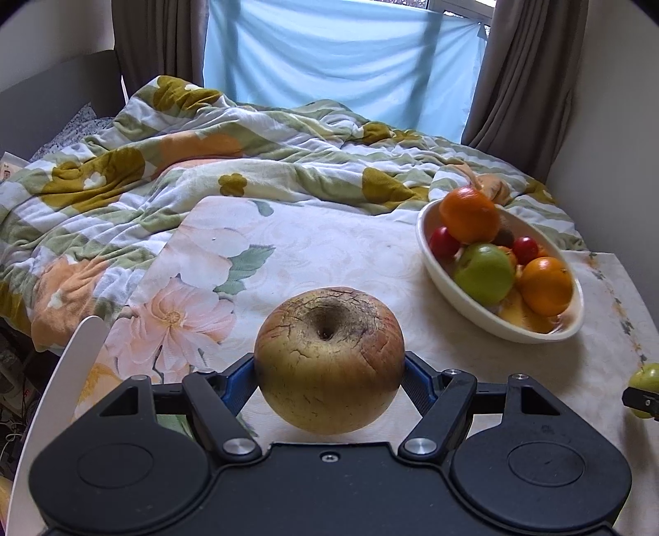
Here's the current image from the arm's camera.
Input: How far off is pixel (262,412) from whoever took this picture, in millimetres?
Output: 170 millimetres.
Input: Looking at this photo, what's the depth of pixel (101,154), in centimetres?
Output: 64.1 centimetres.
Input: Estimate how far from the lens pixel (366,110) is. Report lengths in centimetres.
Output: 125.4 centimetres.
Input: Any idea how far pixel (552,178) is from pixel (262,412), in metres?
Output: 1.469 metres.
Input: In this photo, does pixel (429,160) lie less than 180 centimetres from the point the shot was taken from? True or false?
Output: True.
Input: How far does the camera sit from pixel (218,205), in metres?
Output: 0.305 metres.
